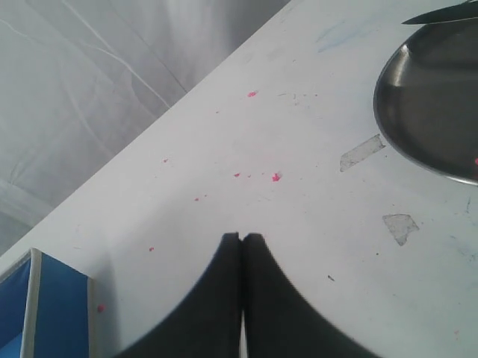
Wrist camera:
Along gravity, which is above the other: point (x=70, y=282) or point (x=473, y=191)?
point (x=70, y=282)
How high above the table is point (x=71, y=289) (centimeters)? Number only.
3.3
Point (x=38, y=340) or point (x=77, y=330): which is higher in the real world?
point (x=38, y=340)
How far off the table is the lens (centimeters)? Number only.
29.5
